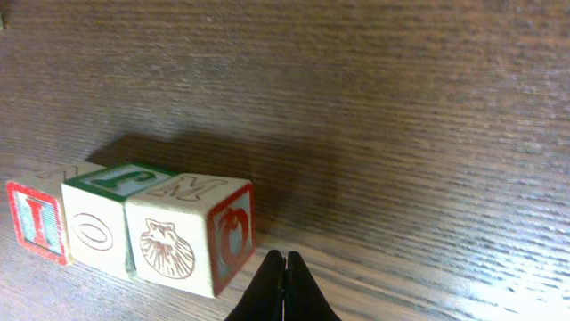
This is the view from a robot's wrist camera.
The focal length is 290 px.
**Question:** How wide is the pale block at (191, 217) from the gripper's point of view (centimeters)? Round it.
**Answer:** ~4 cm

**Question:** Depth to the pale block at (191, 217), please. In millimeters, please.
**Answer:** ~86 mm

